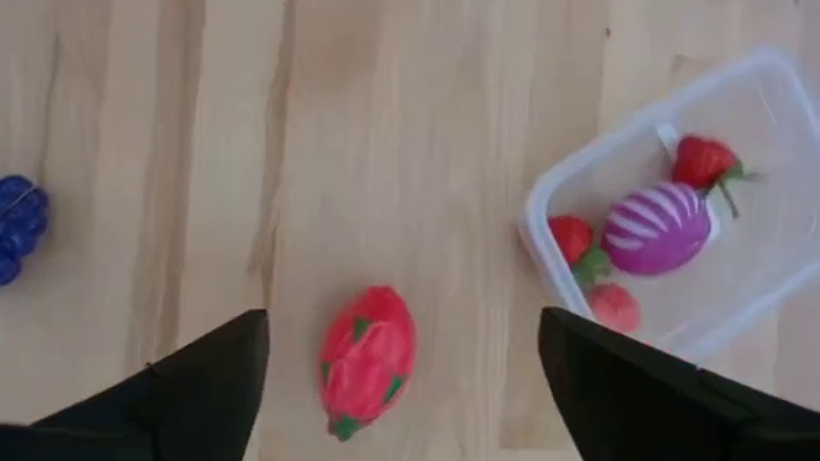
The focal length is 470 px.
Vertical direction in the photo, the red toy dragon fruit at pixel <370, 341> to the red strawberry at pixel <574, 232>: up.
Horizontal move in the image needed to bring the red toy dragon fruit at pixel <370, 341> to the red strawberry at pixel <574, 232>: right.
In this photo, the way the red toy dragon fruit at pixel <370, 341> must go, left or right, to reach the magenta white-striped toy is right.
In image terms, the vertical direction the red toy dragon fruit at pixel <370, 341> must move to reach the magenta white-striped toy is up.
